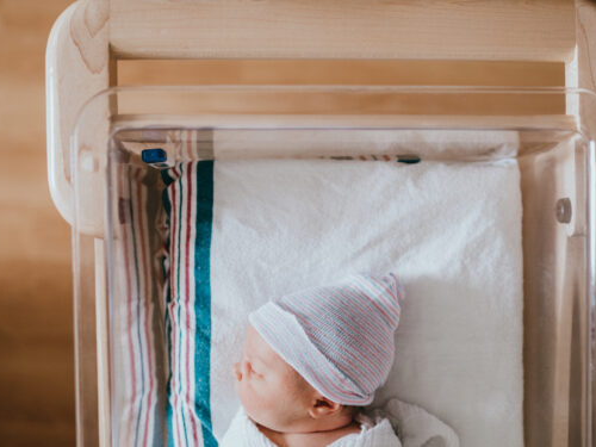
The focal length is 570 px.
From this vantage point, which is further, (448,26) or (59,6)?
(59,6)

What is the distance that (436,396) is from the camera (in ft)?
2.42

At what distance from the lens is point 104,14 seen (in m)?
0.66

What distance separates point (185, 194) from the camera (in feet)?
2.48

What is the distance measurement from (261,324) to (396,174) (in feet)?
0.85

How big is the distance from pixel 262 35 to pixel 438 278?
376 mm

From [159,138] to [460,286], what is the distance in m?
0.42

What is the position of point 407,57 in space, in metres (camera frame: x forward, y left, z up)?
(0.65, -0.13, 0.19)

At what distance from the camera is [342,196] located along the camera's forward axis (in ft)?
2.48

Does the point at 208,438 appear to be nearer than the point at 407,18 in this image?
No

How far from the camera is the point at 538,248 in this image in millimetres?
710

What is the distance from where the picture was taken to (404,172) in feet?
2.44

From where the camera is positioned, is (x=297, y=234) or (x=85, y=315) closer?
(x=85, y=315)

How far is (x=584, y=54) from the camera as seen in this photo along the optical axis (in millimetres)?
632

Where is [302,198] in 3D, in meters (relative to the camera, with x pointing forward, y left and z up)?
(0.75, -0.01, 0.03)

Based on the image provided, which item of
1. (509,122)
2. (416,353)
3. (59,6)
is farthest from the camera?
(59,6)

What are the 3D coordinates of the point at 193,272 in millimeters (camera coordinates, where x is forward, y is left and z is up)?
(768, 137, -65)

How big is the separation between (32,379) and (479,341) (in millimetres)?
862

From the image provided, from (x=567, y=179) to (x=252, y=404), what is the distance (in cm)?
47

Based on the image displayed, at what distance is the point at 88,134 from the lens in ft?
2.05

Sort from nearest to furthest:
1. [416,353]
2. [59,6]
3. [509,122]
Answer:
[509,122]
[416,353]
[59,6]

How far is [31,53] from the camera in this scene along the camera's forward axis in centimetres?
111

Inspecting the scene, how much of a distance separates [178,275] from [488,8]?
51cm
